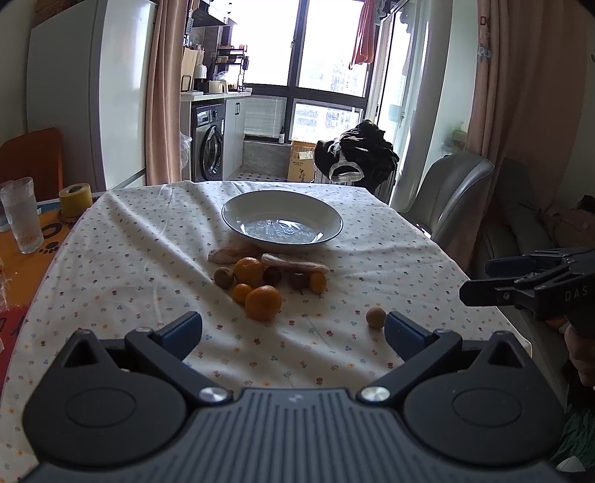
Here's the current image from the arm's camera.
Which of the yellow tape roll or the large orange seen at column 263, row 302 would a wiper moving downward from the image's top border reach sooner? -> the yellow tape roll
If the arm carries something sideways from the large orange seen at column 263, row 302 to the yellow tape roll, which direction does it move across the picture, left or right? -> left
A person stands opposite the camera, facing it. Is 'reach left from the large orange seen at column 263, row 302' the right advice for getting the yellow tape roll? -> no
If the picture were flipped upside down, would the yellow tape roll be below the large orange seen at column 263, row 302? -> yes
